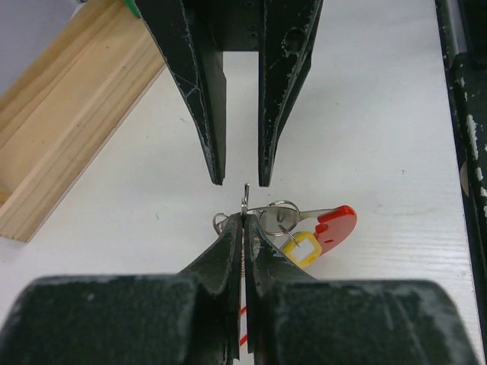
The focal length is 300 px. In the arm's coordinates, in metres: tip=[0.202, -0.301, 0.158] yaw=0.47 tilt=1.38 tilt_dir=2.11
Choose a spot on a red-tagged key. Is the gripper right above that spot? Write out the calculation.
Red-tagged key: at (335, 227)
Spot straight below the gripper: (304, 272)
Gap right in the image ≈ 0.040 m
Gap up in the image ≈ 0.006 m
Image right, in the arm's axes = (cos(yaw), sin(yaw)) = (cos(0.47), sin(0.47)) = (0.892, 0.453)
Image up, in the arm's axes = (-sin(yaw), cos(yaw)) = (-0.453, 0.892)
Move = gap right · image right + gap up · image up = 0.040 · (0.892, 0.453) + 0.006 · (-0.453, 0.892) = (0.033, 0.023) m
Target = tip + move = (0.202, -0.301) + (0.033, 0.023) = (0.235, -0.278) m
Length of the move = √(0.033² + 0.023²) = 0.040 m
Lined up (within 0.02 m)? 0.040 ≥ 0.02, so no
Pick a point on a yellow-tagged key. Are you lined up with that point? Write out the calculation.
Yellow-tagged key: at (303, 255)
Spot straight below the gripper: (304, 272)
Gap right in the image ≈ 0.017 m
Gap up in the image ≈ -0.006 m (as if seen from straight overhead; perspective puts the point's pixel above the landing spot)
Image right, in the arm's axes = (cos(yaw), sin(yaw)) = (cos(0.47), sin(0.47)) = (0.892, 0.453)
Image up, in the arm's axes = (-sin(yaw), cos(yaw)) = (-0.453, 0.892)
Move = gap right · image right + gap up · image up = 0.017 · (0.892, 0.453) + (-0.006) · (-0.453, 0.892) = (0.018, 0.002) m
Target = tip + move = (0.202, -0.301) + (0.018, 0.002) = (0.220, -0.299) m
Length of the move = √(0.018² + 0.002²) = 0.018 m
Lined up (within 0.02 m)? 0.018 < 0.02, so yes
